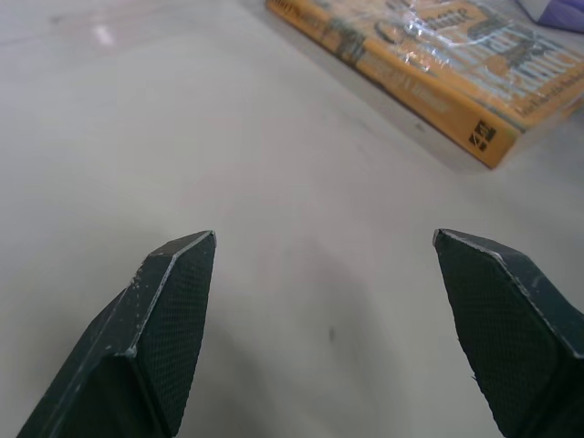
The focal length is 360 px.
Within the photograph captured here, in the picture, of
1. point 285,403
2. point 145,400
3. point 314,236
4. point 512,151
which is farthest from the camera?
point 512,151

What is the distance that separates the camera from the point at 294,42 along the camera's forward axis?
0.264 m

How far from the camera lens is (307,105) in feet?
0.712

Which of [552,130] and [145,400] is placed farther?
[552,130]

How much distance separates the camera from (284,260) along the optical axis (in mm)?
144

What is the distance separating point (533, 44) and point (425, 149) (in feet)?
0.523

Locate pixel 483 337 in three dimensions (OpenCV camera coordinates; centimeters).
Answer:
(4.1, 2.5, 7.6)

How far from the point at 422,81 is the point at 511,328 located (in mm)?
199

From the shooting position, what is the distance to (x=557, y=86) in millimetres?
239

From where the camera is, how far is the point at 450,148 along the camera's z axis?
21.8 centimetres

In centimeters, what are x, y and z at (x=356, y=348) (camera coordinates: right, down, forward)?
(2.2, 4.5, 12.6)

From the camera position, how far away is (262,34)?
26.4 centimetres

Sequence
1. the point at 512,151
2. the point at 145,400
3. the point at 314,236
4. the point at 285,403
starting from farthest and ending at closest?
the point at 512,151
the point at 314,236
the point at 285,403
the point at 145,400

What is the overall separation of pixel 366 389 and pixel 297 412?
24 millimetres

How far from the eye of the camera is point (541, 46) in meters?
0.278

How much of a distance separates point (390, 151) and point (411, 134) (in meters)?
0.025

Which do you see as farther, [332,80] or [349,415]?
[332,80]

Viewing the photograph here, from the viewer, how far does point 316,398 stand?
113 mm

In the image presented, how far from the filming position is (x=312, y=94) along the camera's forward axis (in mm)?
225

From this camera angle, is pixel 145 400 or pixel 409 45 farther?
pixel 409 45

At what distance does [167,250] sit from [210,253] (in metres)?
0.022

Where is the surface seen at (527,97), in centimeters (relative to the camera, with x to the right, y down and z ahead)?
(14.6, -7.7, 22.2)

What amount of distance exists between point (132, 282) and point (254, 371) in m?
0.062
